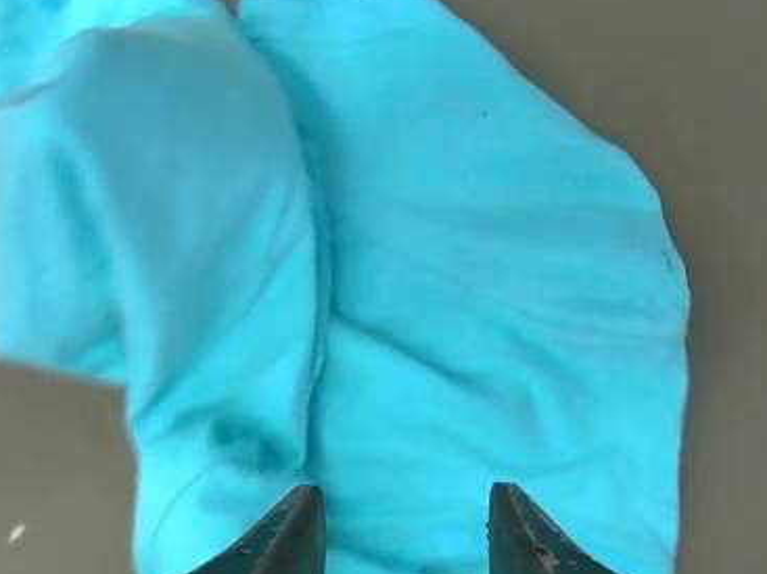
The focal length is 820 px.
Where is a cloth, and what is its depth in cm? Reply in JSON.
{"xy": [358, 272], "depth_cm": 35.8}
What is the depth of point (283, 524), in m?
0.121
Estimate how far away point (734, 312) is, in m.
0.354
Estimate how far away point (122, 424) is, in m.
0.370
